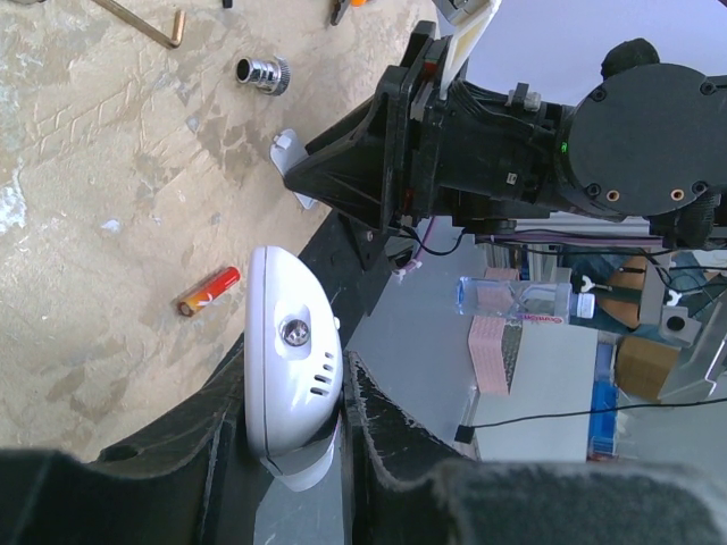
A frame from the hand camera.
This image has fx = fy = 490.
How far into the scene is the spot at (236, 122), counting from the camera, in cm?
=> Around 29.1cm.
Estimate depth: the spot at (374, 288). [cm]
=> I'd estimate 47.8cm.
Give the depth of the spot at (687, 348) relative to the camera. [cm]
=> Roughly 75.9cm from the viewpoint.
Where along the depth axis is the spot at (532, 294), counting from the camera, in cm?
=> Approximately 69.8cm.
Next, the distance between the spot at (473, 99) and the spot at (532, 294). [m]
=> Looks like 0.482m.
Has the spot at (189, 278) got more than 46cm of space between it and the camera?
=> No
